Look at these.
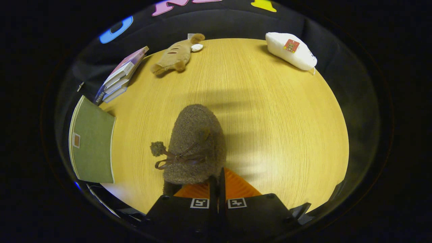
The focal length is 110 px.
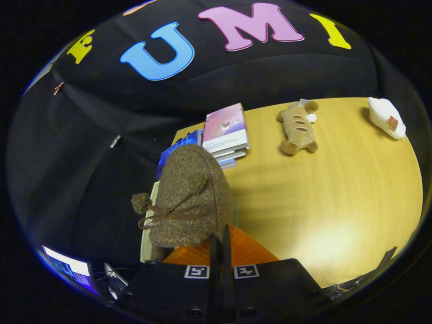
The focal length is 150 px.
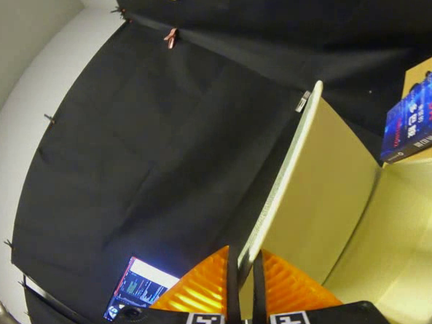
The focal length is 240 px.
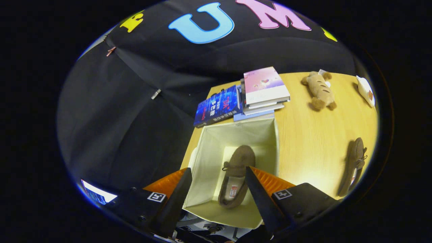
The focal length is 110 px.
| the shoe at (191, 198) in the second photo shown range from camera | 0.13 m. |
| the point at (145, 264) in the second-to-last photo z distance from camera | 0.86 m. |
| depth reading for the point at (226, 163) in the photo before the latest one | 1.01 m. |
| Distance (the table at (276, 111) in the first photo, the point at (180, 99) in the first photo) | 0.22 m. |
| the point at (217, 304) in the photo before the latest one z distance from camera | 0.08 m. |
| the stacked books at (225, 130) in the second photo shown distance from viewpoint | 0.50 m. |
